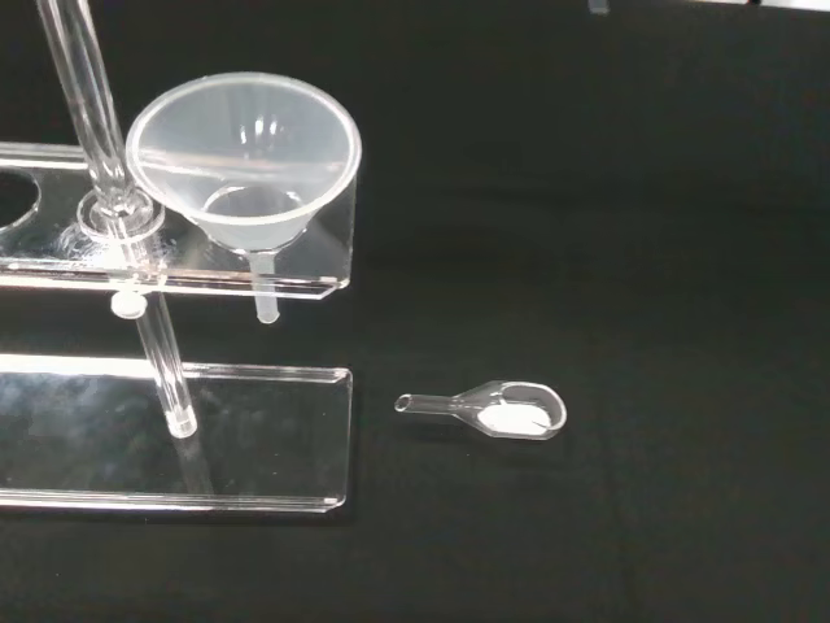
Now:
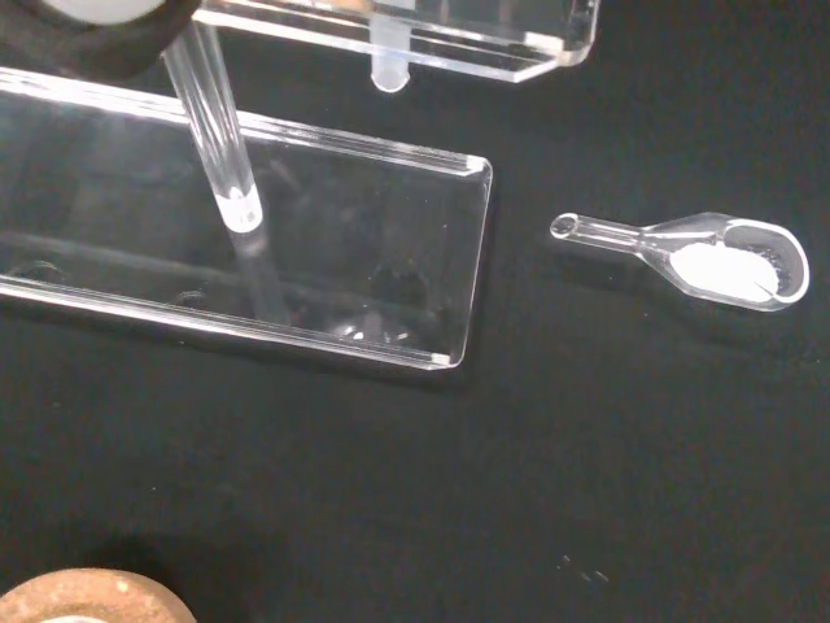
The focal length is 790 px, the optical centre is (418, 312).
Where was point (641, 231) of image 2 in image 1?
[452, 399]
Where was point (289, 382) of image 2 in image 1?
[225, 534]
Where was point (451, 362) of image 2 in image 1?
[338, 502]
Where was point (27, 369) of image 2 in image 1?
[35, 552]
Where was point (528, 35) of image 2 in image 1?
[321, 278]
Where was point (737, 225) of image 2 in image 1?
[509, 386]
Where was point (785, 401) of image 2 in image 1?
[566, 496]
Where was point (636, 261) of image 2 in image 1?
[455, 420]
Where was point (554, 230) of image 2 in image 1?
[397, 406]
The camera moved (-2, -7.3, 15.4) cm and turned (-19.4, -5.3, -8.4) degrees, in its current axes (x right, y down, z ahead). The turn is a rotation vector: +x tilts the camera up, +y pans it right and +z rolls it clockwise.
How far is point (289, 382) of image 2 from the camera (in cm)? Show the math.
In image 1: (225, 534)
Lens distortion: small
Without the rotation = (225, 534) rotated by (19.4, 5.3, 8.4) degrees = (296, 236)
Parallax in y = 236 - 382 = -146 px
Pixels from centre = 236 - 312 = -76 px
Depth = (focal length × move down - pixels from centre × move ahead) / parallax = (790 × (-7.3) - (-76) × 15.4) / (-146) = (-5767 - (-1170.4)) / (-146) = -4596.6 / (-146) = 31.5 cm
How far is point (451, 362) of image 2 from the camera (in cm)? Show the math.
In image 1: (338, 502)
Lens distortion: small
Without the rotation = (338, 502) rotated by (19.4, 5.3, 8.4) degrees = (406, 223)
Parallax in y = 223 - 362 = -139 px
Pixels from centre = 223 - 312 = -89 px
Depth = (focal length × move down - pixels from centre × move ahead) / parallax = (790 × (-7.3) - (-89) × 15.4) / (-139) = (-5767 - (-1370.6)) / (-139) = -4396.4 / (-139) = 31.6 cm
